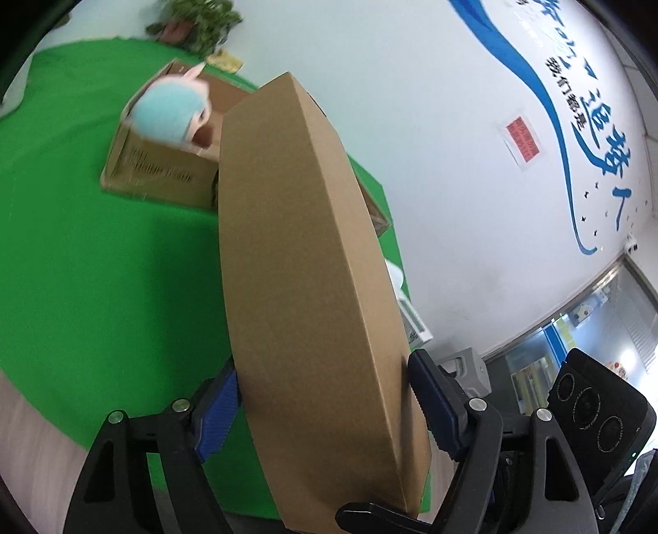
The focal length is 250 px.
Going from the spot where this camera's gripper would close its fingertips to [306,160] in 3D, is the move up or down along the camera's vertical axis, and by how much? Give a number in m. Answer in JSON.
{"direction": "up", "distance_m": 0.095}

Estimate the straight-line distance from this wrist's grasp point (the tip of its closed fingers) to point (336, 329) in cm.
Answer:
4.2

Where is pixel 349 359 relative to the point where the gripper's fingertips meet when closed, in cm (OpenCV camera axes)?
(0.8, -0.9, -4.1)

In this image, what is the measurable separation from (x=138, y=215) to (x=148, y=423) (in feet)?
0.85

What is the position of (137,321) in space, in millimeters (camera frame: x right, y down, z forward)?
(-171, 32, 181)

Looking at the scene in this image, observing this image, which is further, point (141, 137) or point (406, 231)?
point (406, 231)

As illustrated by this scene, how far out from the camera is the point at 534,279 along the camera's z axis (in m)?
1.48

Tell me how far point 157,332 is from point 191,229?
0.14 meters

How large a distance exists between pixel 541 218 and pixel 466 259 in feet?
2.09

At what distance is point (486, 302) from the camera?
1670mm

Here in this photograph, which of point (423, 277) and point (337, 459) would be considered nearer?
point (337, 459)

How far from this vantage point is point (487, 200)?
1166mm

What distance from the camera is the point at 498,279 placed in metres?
1.52

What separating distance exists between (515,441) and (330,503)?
0.08 m

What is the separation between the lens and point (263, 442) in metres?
0.10

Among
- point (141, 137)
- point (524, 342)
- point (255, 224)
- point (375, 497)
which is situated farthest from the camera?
point (524, 342)

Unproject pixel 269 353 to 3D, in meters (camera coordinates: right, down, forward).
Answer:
(-0.024, 0.028, 0.102)

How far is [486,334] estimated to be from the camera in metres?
1.91

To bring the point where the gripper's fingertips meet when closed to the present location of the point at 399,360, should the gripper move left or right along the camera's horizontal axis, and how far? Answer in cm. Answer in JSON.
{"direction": "right", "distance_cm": 3.4}

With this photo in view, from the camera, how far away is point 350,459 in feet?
0.28

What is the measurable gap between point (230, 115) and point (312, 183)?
105 mm

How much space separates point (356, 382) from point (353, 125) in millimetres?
1221

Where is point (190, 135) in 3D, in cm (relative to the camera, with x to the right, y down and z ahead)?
(-15.5, -17.0, 21.9)

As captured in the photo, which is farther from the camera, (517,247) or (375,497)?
(517,247)

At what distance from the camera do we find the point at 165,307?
0.21m

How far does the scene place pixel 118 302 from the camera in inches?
6.81

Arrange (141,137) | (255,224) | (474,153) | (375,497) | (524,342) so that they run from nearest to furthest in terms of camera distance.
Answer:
1. (375,497)
2. (255,224)
3. (141,137)
4. (474,153)
5. (524,342)
